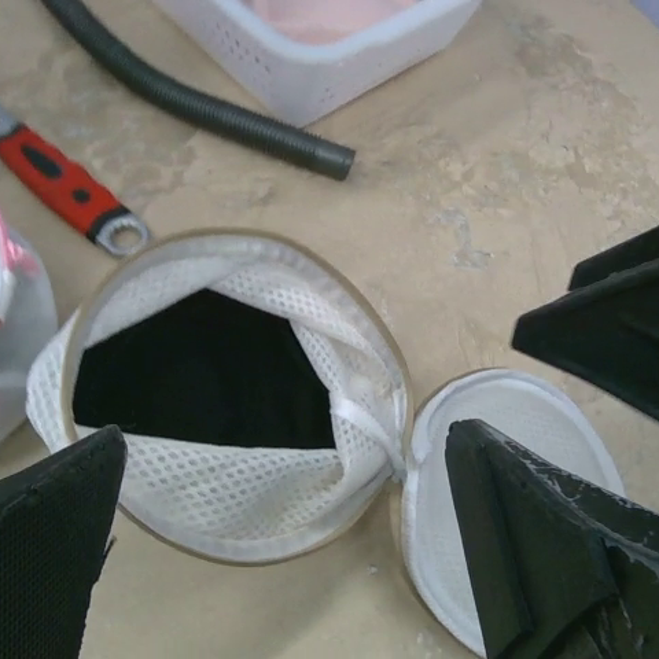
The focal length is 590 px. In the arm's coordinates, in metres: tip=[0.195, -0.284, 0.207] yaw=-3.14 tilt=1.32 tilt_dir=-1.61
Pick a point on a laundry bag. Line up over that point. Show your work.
Laundry bag: at (225, 353)
Where the gripper would land: (262, 520)
Offset right in the image ≈ -0.022 m
Offset up in the image ≈ 0.085 m
Image right, in the arm's axes = (cos(yaw), sin(yaw)) = (cos(-3.14), sin(-3.14)) = (-1.000, -0.002)
Image up, in the arm's axes = (-sin(yaw), cos(yaw)) = (0.002, -1.000)
Move = offset right × image right + offset up × image up = -0.022 × (-1.000, -0.002) + 0.085 × (0.002, -1.000) = (0.022, -0.085) m
Goal = tip + move = (0.195, -0.284) + (0.022, -0.085) = (0.217, -0.369) m
Length of the move = √(0.022² + (-0.085)²) = 0.088 m
Already lined up (within 0.02 m)? 0.088 ≥ 0.02, so no
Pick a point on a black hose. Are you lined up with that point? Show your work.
Black hose: at (209, 113)
Where the gripper would land: (262, 520)
Offset right in the image ≈ -0.050 m
Offset up in the image ≈ 0.295 m
Image right, in the arm's axes = (cos(yaw), sin(yaw)) = (cos(-3.14), sin(-3.14)) = (-1.000, -0.002)
Image up, in the arm's axes = (-sin(yaw), cos(yaw)) = (0.002, -1.000)
Move = offset right × image right + offset up × image up = -0.050 × (-1.000, -0.002) + 0.295 × (0.002, -1.000) = (0.051, -0.295) m
Goal = tip + move = (0.195, -0.284) + (0.051, -0.295) = (0.246, -0.579) m
Length of the move = √(0.051² + (-0.295)²) = 0.299 m
Lined up (within 0.02 m)? 0.299 ≥ 0.02, so no
